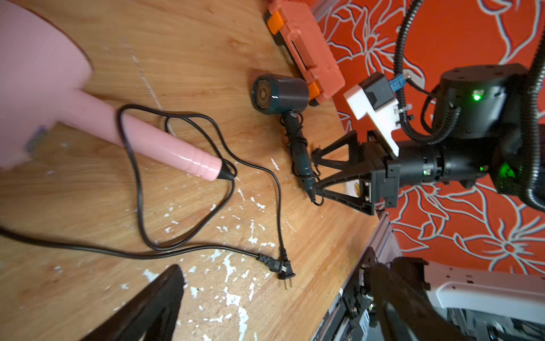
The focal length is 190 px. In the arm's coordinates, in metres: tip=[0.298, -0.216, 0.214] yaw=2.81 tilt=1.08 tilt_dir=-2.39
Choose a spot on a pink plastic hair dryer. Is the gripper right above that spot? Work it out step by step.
Pink plastic hair dryer: pixel (50, 81)
Going straight down, the gripper lands at: (169, 265)
Offset right in the image ≈ -0.132 m
Offset up in the image ≈ 0.127 m
Image right, in the arm's axes = (cos(yaw), sin(yaw)) = (cos(2.81), sin(2.81)) = (-0.946, 0.326)
Image up, in the arm's axes = (-sin(yaw), cos(yaw)) = (-0.326, -0.946)
Move = offset right × image right + offset up × image up = -0.132 × (-0.946, 0.326) + 0.127 × (-0.326, -0.946) = (0.083, -0.163) m
Goal = tip + move = (0.298, -0.216) + (0.083, -0.163) = (0.381, -0.379) m
Length of the move = √(0.083² + (-0.163)²) = 0.183 m
Lined up (within 0.02 m)? 0.183 ≥ 0.02, so no
